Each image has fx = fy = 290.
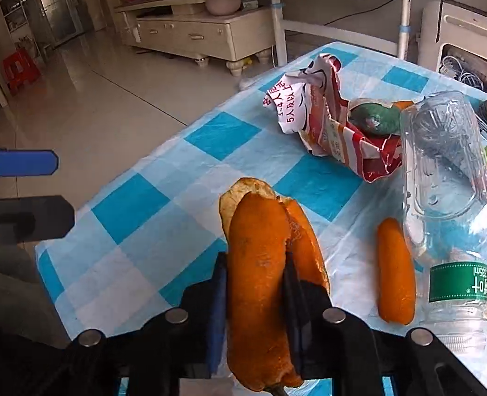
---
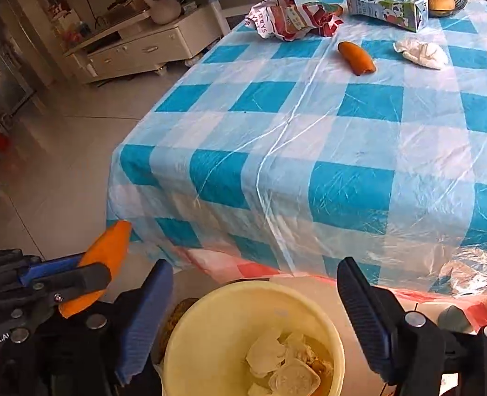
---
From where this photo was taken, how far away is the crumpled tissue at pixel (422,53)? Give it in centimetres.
22.5 centimeters.
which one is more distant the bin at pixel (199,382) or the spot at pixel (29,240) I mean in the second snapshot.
The spot at pixel (29,240).
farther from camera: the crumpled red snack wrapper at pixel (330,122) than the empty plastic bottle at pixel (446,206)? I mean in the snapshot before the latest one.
Yes.
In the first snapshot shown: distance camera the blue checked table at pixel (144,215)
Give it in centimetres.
20.6 centimeters.
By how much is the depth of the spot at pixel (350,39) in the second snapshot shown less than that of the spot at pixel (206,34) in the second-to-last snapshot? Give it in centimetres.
96.2 centimeters.
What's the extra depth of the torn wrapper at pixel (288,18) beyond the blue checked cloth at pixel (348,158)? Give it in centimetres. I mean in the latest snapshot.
12.3 centimeters.
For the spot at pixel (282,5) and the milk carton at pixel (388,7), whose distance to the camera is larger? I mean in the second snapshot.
The spot at pixel (282,5).
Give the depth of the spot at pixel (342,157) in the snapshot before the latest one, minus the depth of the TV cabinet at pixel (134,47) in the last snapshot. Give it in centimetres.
-131.2 centimeters.
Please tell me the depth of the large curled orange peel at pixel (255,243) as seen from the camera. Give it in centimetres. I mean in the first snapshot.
10.8 centimeters.
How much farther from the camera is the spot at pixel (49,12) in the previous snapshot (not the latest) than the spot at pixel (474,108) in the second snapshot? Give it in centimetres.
282.8 centimeters.
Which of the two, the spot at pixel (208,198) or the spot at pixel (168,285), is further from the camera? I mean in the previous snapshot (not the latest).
The spot at pixel (208,198).
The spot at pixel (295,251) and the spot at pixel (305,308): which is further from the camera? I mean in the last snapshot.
The spot at pixel (305,308).
